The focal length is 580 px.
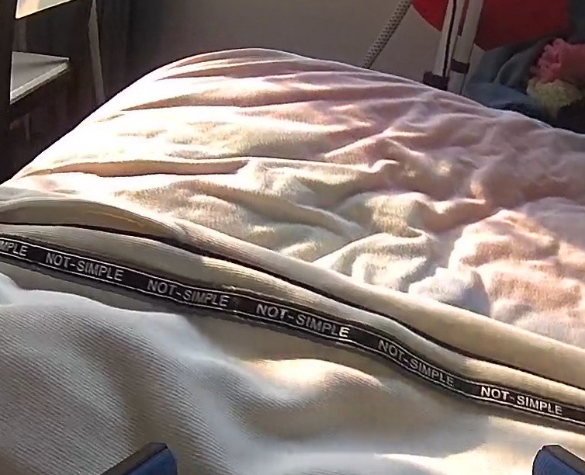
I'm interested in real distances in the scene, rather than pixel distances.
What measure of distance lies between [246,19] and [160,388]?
5.552 ft

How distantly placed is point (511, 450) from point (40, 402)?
190 millimetres

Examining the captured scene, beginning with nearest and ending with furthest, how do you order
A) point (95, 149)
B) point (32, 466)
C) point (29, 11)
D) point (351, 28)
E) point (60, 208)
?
point (32, 466) → point (60, 208) → point (95, 149) → point (29, 11) → point (351, 28)

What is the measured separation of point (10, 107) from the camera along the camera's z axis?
1.169m

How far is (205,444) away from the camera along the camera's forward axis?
18.5 centimetres

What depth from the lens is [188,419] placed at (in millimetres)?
189

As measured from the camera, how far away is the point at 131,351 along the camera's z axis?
20.0 centimetres

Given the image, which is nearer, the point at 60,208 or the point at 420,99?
the point at 60,208

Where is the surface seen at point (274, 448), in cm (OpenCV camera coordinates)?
(-0.8, 7.6, 20.0)

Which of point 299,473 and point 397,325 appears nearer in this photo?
point 299,473

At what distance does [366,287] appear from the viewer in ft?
0.902

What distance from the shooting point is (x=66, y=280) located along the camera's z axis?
260 mm

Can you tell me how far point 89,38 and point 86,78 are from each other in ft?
0.371

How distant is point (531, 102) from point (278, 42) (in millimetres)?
809

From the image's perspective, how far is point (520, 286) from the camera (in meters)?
0.370

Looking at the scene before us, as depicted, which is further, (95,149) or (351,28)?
(351,28)

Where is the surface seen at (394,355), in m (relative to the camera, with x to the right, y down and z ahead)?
(0.044, 0.051, 0.246)

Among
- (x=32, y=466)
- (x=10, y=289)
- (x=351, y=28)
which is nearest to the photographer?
(x=32, y=466)

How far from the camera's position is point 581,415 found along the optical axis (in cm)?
23.8

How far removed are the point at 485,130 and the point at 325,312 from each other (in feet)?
1.178

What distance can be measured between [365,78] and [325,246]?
0.297 metres

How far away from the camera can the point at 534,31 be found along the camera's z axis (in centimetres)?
120.5

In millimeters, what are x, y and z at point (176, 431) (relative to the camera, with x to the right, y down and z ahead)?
(-40, 64, 186)
